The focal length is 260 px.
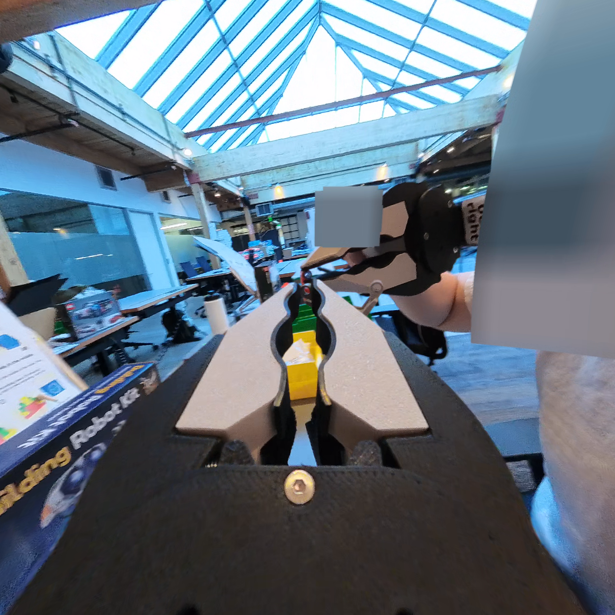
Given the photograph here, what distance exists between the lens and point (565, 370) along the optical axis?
282 millimetres

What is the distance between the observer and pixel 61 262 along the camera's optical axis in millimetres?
4177

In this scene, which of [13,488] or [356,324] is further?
[13,488]

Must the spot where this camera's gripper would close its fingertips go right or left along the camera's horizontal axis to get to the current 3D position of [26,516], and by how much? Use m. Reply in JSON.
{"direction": "left", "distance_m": 0.265}

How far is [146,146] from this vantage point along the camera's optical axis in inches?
184.06

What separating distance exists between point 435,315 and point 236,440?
0.42 metres

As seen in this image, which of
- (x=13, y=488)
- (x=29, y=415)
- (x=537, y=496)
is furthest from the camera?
(x=537, y=496)

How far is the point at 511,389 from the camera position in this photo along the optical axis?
1598 mm

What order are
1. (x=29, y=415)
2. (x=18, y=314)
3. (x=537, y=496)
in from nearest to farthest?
(x=29, y=415) → (x=537, y=496) → (x=18, y=314)

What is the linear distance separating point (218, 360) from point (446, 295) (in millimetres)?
400

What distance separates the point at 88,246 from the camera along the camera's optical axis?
4.73 meters

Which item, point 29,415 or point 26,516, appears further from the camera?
point 29,415

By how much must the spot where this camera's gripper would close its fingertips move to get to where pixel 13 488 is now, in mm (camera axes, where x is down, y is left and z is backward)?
(181, 269, -84)

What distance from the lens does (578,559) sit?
0.921ft

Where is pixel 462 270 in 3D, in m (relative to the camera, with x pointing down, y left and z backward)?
(-0.565, -2.339, -3.904)

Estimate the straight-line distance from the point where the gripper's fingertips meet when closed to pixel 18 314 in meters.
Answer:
2.04

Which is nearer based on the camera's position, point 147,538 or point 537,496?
point 147,538

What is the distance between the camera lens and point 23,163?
149.50 inches

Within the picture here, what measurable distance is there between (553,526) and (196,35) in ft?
22.35

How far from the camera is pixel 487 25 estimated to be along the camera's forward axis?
451.7 centimetres

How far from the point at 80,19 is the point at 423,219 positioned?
3193 millimetres

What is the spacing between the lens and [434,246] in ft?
0.73

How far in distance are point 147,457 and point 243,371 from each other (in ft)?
0.10

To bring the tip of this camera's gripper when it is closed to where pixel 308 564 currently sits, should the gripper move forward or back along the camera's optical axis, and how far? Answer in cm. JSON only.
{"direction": "back", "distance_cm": 11.2}

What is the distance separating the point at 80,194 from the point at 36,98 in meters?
1.57

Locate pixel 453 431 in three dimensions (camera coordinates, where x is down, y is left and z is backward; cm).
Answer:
(3.0, -3.6, -6.3)

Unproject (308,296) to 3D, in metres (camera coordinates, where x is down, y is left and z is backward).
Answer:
(-0.006, -0.001, -0.140)
